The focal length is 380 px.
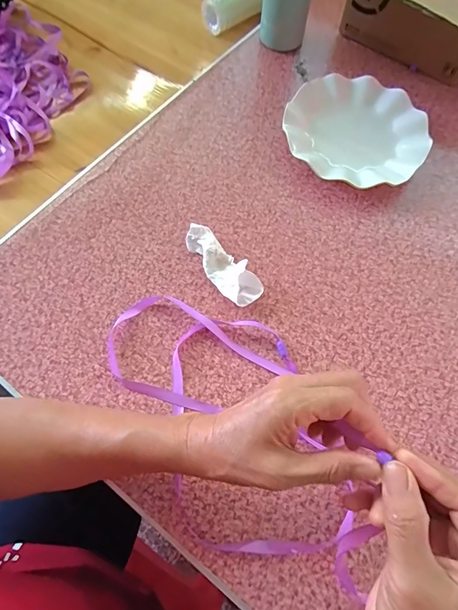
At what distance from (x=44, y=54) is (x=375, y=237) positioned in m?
0.533

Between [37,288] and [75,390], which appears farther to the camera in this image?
[37,288]

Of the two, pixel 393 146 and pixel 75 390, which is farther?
pixel 393 146

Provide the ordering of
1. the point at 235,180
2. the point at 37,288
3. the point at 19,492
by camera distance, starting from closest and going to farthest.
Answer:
the point at 19,492, the point at 37,288, the point at 235,180

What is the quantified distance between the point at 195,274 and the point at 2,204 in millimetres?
273

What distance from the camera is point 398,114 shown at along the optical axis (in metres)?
0.502

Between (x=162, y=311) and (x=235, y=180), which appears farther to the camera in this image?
(x=235, y=180)

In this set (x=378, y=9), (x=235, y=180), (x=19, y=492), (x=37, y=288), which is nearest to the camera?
(x=19, y=492)

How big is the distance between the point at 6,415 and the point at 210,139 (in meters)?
0.391

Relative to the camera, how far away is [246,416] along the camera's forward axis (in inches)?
10.29

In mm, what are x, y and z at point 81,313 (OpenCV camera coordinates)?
(-156, 9, 402)

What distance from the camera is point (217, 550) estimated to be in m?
0.322

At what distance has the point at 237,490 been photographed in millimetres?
342

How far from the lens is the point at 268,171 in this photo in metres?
0.480

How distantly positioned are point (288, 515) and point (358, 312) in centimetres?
21.4

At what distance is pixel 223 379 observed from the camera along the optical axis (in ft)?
1.252

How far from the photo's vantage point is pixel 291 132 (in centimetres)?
47.8

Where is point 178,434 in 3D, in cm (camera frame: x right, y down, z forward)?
(-3.7, 9.6, 28.1)

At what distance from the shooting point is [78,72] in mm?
546

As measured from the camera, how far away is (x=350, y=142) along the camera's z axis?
19.40 inches

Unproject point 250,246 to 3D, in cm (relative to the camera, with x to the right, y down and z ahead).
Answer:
(2.5, -6.8, 44.0)

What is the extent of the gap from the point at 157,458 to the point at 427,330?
308 mm

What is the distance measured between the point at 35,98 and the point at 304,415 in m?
0.551
